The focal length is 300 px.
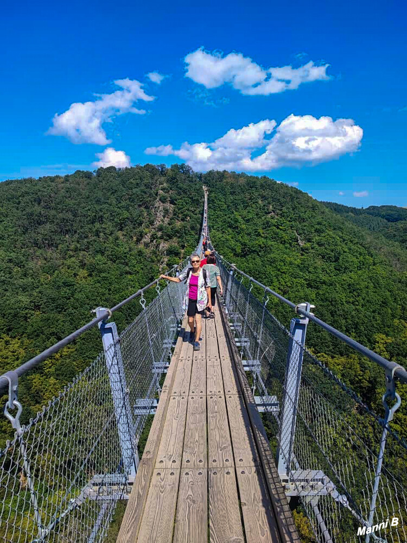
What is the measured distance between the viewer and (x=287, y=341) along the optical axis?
2285 mm

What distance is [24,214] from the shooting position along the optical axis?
6128 cm

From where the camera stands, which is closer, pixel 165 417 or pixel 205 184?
pixel 165 417

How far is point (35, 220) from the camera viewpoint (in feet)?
198

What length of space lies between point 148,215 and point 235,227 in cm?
1941

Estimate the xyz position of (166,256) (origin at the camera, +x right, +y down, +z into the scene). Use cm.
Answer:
(-670, -279, 5381)

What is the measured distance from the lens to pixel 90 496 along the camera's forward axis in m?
2.02

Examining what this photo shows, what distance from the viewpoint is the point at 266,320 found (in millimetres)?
3158

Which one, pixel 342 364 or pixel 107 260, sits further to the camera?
pixel 107 260

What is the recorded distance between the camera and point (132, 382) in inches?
105

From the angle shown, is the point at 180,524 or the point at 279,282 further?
the point at 279,282

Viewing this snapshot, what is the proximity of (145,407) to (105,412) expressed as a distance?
100 cm

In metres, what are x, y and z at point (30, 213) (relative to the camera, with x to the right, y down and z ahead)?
(-35.32, -11.92, 61.00)

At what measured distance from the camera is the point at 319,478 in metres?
2.26

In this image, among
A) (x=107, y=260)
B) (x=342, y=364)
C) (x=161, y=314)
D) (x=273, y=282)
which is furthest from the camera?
(x=107, y=260)

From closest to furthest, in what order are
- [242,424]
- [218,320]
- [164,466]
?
[164,466], [242,424], [218,320]

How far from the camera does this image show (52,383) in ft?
75.7

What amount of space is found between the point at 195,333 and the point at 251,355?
3.15 feet

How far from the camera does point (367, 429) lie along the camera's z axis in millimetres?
1642

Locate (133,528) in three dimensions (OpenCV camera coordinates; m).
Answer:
(-0.42, 1.54, 1.80)

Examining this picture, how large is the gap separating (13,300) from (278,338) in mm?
39966

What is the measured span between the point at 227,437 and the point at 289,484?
573 mm

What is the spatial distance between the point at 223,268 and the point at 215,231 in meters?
44.2
